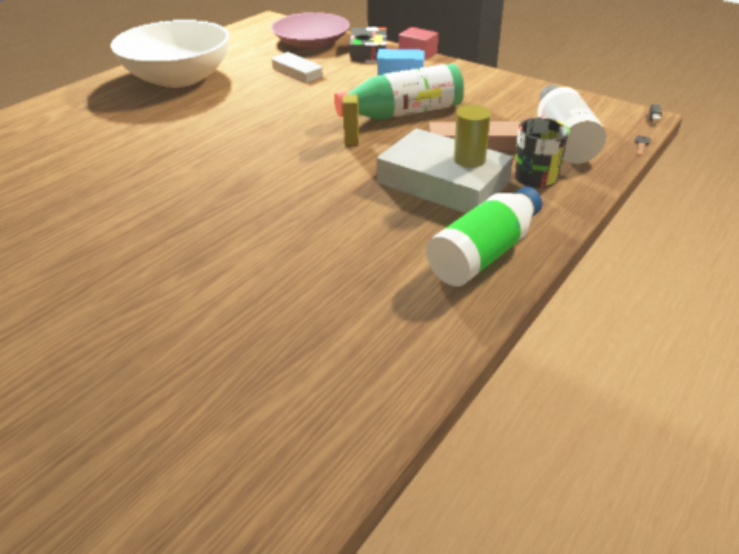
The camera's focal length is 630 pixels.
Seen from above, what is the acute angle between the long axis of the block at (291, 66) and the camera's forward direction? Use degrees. 44°.
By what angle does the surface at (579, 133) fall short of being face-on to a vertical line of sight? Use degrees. 89°.
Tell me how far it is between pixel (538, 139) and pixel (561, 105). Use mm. 111 millimeters.
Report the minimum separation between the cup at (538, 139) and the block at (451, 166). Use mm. 7 millimeters.
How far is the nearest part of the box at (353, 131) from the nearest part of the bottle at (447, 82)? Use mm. 19 millimeters.
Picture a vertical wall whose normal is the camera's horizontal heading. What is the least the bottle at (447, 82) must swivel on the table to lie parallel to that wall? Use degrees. 21°.
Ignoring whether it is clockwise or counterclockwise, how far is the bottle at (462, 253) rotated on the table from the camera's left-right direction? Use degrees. 46°.
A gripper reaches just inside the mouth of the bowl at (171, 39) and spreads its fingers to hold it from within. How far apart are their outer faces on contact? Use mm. 153 millimeters.
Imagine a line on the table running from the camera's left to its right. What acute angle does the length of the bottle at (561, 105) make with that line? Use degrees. 86°.
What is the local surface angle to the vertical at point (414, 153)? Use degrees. 90°.
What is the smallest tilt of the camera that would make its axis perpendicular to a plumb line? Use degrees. 40°.
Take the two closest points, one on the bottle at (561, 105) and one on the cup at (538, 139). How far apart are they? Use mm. 12 millimeters.
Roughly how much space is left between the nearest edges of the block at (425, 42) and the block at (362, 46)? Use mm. 21 millimeters.
